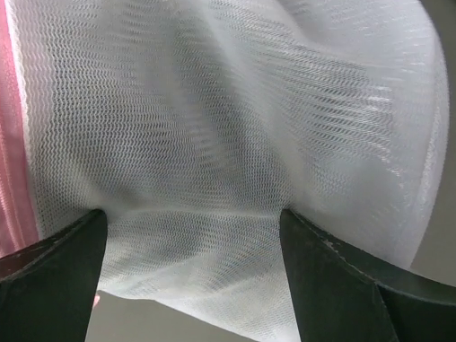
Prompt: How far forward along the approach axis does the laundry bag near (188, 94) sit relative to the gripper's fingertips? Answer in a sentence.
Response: The laundry bag is 1.2 inches ahead.

